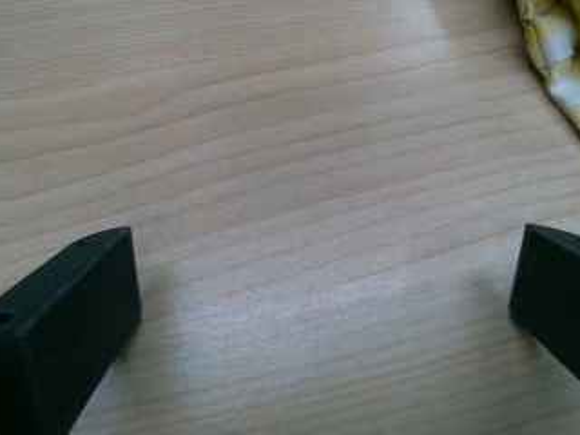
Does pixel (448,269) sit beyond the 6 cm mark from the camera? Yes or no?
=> Yes
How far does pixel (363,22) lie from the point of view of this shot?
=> 14.5 cm
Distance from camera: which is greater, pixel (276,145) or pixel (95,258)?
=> Pixel (276,145)
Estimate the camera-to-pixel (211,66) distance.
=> 13.5 cm
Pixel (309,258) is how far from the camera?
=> 10.4 cm
